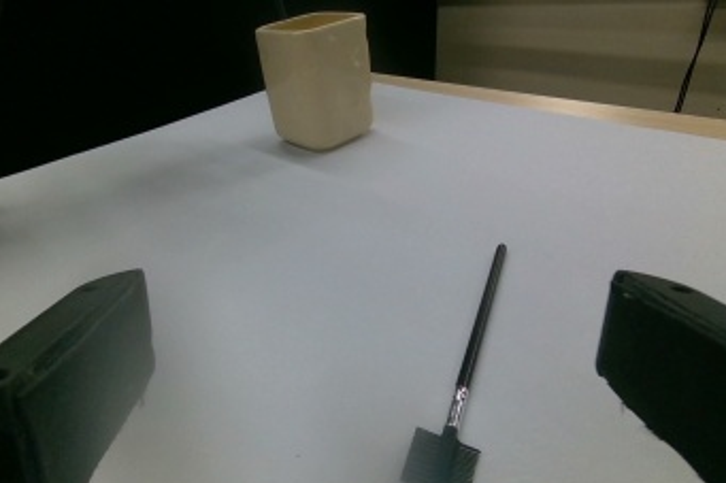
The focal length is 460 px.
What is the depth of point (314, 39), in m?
0.385
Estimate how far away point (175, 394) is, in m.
0.223
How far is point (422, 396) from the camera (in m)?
0.202
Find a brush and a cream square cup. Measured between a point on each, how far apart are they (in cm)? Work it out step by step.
Brush: at (439, 464), depth ≈ 17.3 cm
Cream square cup: at (311, 45), depth ≈ 38.6 cm
Gap in the image plane ≈ 26.1 cm
Depth gap = 38.6 - 17.3 = 21.3 cm
Straight-line distance = sqrt(gap in the image plane^2 + depth gap^2) = sqrt(26.1^2 + 21.3^2) = 33.7 cm
